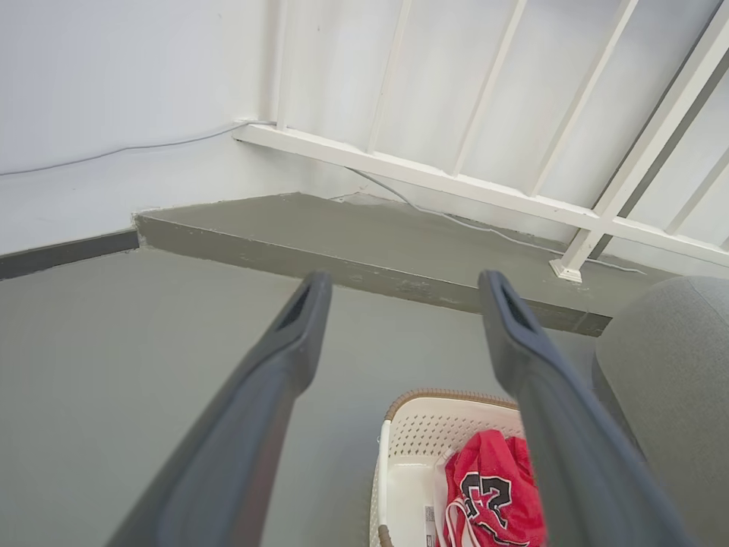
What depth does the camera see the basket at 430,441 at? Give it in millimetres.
It's 541 mm away.

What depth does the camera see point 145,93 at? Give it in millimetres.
It's 628 mm away.

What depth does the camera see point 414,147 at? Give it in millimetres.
It's 1005 mm away.

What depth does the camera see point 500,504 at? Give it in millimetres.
It's 462 mm away.

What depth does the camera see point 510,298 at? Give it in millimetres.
It's 92 mm away.

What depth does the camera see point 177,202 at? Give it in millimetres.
It's 793 mm away.

